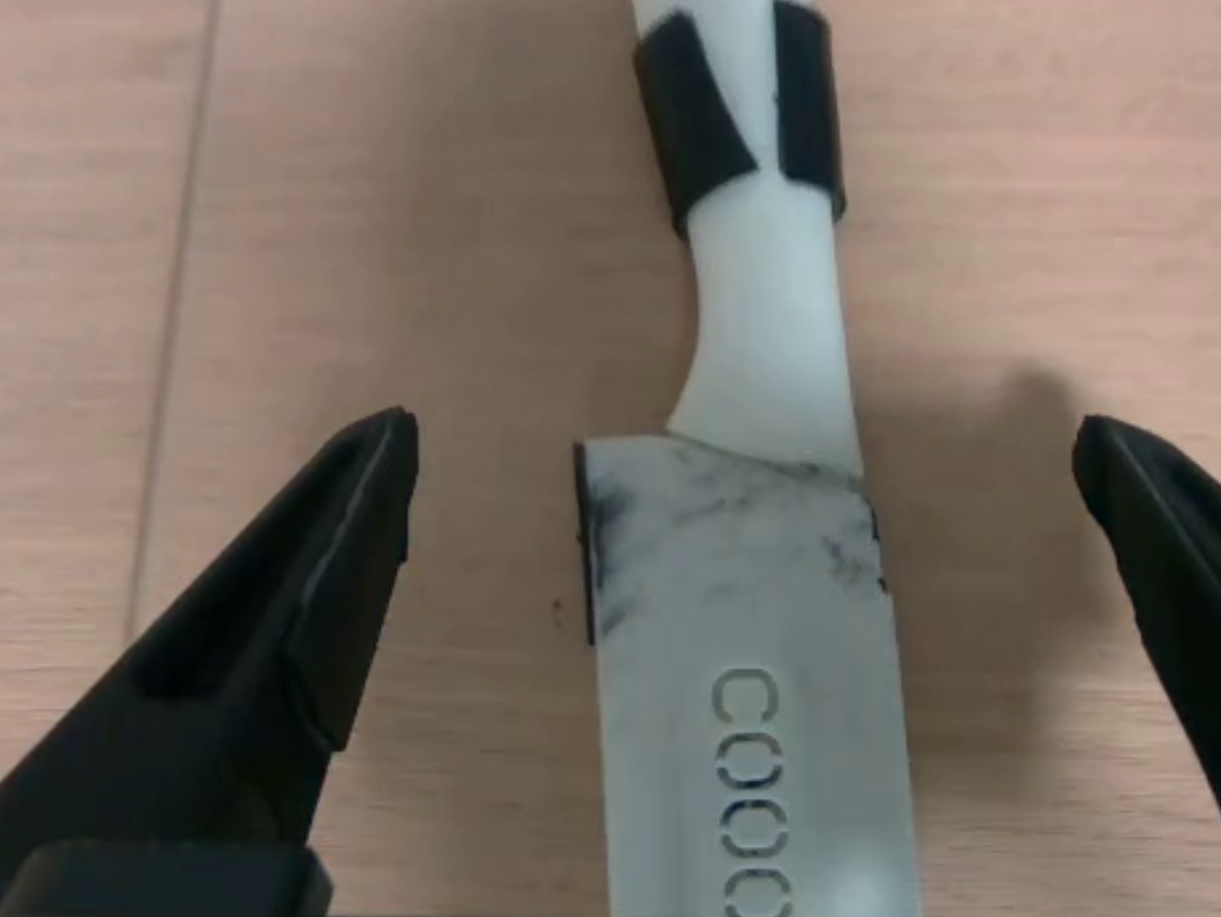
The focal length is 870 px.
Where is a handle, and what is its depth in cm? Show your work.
Pixel: (766, 393)
Edge pixels: (685, 234), (834, 221)
Size in pixels = √((834 - 685)² + (234 - 221)²) = 150 px
True size ≈ 2.7 cm
Distance = focal length · true size / size in pixels = 870 · 2.7 / 150 = 15.7 cm
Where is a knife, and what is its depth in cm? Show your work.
Pixel: (737, 590)
Edge pixels: (578, 467), (857, 444)
Size in pixels = √((857 - 578)² + (467 - 444)²) = 280 px
True size ≈ 4.8 cm
Distance = focal length · true size / size in pixels = 870 · 4.8 / 280 = 14.9 cm
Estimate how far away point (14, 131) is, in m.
0.182
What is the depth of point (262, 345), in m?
0.167
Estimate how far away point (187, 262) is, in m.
0.172
